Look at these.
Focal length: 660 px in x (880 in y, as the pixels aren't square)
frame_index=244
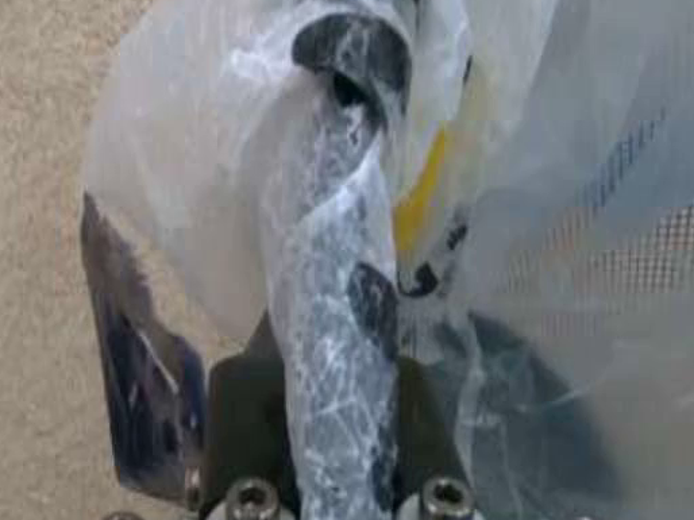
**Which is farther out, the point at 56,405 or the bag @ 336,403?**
The point at 56,405

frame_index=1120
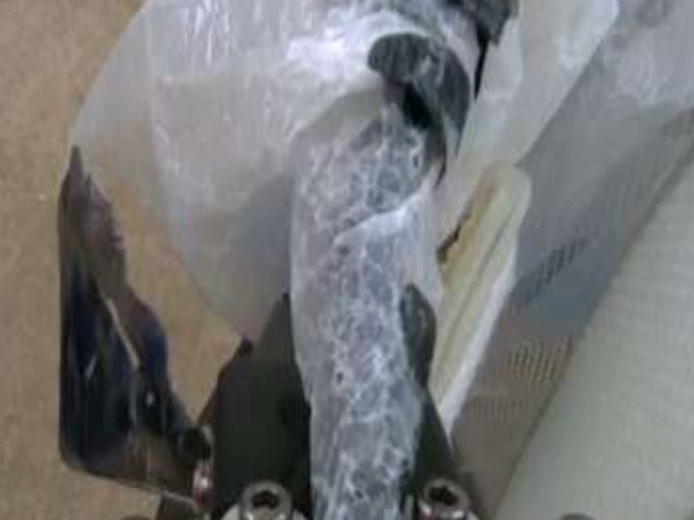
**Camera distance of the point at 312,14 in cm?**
Roughly 13.7 cm

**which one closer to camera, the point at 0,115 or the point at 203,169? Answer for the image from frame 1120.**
The point at 203,169

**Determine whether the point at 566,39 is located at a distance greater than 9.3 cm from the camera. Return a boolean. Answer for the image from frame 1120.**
True

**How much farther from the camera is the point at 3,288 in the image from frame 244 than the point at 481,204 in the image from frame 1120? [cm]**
13.6 cm

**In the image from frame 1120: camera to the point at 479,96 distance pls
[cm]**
Roughly 14.7 cm

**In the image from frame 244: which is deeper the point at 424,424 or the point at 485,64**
The point at 485,64

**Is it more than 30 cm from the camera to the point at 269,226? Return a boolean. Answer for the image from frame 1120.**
False

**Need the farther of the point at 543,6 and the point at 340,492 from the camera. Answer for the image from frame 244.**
The point at 543,6

